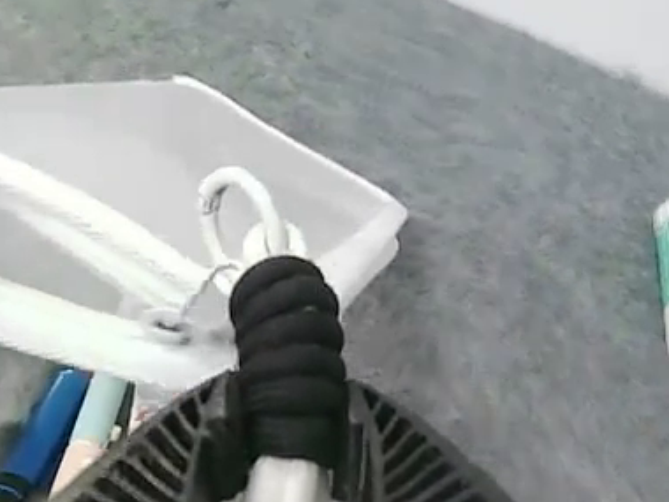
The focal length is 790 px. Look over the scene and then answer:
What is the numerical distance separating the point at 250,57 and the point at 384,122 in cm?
8.9

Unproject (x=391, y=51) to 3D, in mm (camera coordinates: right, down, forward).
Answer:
(36, -124, 490)

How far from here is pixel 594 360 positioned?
36.4 cm

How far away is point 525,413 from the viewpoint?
338 mm

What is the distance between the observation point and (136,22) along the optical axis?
1.524 ft

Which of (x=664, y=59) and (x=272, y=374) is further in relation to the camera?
(x=664, y=59)

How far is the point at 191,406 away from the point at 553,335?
0.282 metres

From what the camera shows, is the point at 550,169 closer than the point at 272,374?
No

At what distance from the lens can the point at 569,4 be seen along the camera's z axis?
528 mm

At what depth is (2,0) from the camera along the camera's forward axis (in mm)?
449

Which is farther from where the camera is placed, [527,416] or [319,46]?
[319,46]

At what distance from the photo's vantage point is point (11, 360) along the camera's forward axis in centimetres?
30.5

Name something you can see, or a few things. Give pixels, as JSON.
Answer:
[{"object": "black pull cord", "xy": [287, 326]}]

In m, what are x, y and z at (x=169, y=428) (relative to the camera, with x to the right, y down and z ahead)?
(-0.023, 0.025, 0.114)

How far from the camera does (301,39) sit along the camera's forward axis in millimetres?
485

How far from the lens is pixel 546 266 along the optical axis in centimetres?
40.0

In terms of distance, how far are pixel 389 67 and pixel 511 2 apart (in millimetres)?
124

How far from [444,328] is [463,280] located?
0.109 ft
